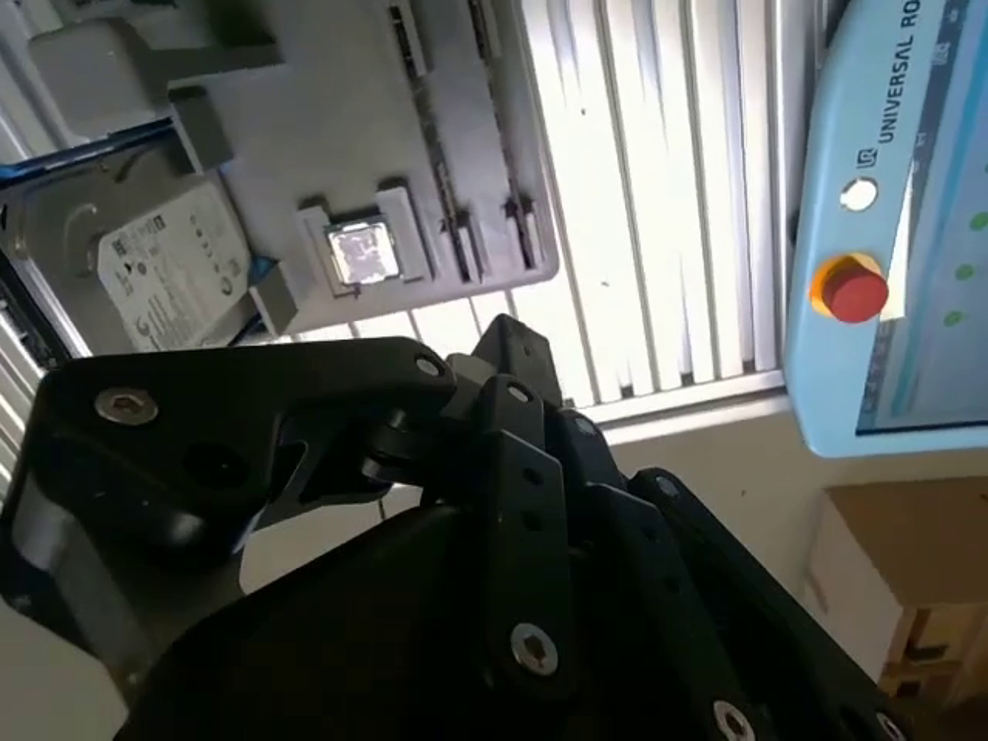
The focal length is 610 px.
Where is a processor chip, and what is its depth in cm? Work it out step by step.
Position in the image: (362, 246)
Edges: (355, 222), (370, 282)
Span in the image = √((370 − 355)² + (282 − 222)²) = 62 px
Physical span ≈ 3.4 cm
Depth = focal length × physical span / span in the image = 610 × 3.4 / 62 = 33.5 cm
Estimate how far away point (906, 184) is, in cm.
30.5
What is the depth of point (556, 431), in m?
0.119
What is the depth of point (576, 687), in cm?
6.2
